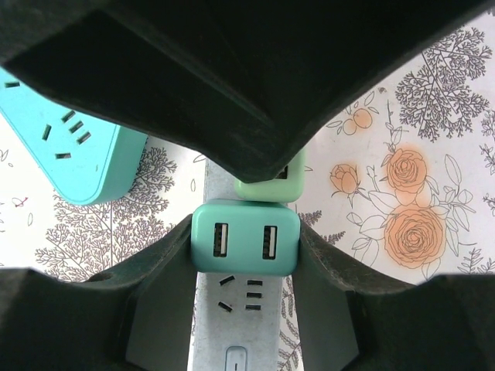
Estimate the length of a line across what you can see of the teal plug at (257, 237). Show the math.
Real span ≈ 4.0 cm
Endpoints: (191, 234), (298, 240)
Span in pixels = √((298 - 191)² + (240 - 234)²) = 107 px
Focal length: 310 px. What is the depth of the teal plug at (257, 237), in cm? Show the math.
Depth = focal length · real span / span in pixels = 310 · 4.0 / 107 = 11.6 cm
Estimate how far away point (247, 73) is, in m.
0.060
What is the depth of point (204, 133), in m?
0.081
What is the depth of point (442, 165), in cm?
19.1
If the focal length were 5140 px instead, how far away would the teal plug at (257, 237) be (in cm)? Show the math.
Depth = focal length · real span / span in pixels = 5140 · 4.0 / 107 = 192.1 cm
